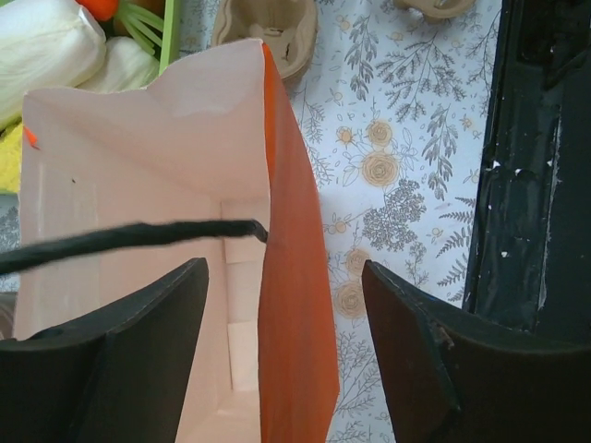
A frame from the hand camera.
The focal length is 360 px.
Prompt: Tell me the sideways distance I'd have to cover to line up with the orange bag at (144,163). Reply in plain English.
Response: Lining my fingers up with the orange bag takes a sideways move of 0.093 m to the left.

Prompt: How far in front of the end effector tip, along its axis, is the orange bag? Reply in plain English.
Response: The forward distance from the fingertips along the tool axis to the orange bag is 0.099 m.

